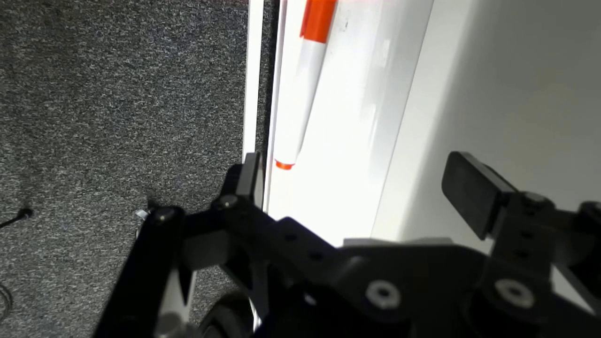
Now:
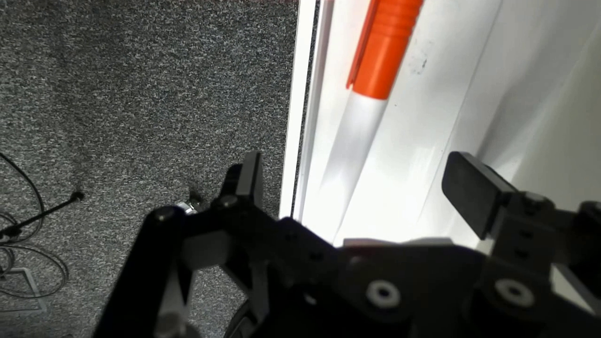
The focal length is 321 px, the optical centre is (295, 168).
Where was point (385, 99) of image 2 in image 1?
[324, 43]
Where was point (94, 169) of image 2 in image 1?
[45, 183]
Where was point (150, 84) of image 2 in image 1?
[106, 93]
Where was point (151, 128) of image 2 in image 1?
[106, 138]
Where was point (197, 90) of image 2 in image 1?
[153, 98]
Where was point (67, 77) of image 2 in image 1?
[16, 88]
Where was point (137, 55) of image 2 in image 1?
[91, 66]
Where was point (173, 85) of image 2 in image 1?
[129, 94]
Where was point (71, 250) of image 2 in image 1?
[16, 275]
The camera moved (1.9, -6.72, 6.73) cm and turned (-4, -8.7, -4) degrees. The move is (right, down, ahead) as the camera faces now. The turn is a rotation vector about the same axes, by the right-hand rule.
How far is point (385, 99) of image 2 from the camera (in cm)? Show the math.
In image 1: (324, 43)
Lens distortion: small
Without the rotation = (324, 43) rotated by (4, 8.7, 4) degrees = (386, 17)
Shift in y = 17 - 99 = -82 px
Pixels from centre = 17 - 168 = -151 px
Depth = (focal length · move down - pixels from centre · move ahead) / shift = (321 · (-6.72) - (-151) · 6.73) / (-82) = (-2157.12 - (-1016.23)) / (-82) = -1140.89 / (-82) = 13.9 cm
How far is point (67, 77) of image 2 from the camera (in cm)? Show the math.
In image 1: (16, 88)
Lens distortion: small
Without the rotation = (16, 88) rotated by (4, 8.7, 4) degrees = (94, 58)
Shift in x = 94 - 67 = 27 px
Pixels from centre = 94 - 295 = -201 px
Depth = (focal length · move right - pixels from centre · move ahead) / shift = (321 · 1.9 - (-201) · 6.73) / 27 = (609.9 - (-1352.73)) / 27 = 1962.63 / 27 = 72.7 cm
